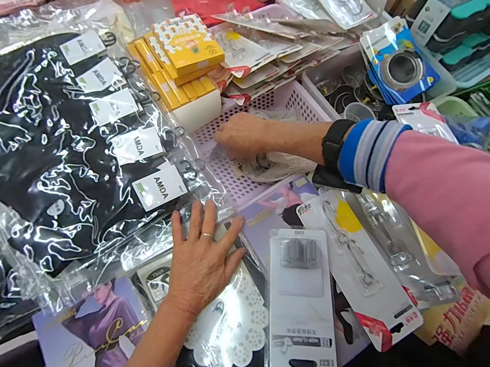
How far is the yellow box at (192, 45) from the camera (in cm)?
44.8
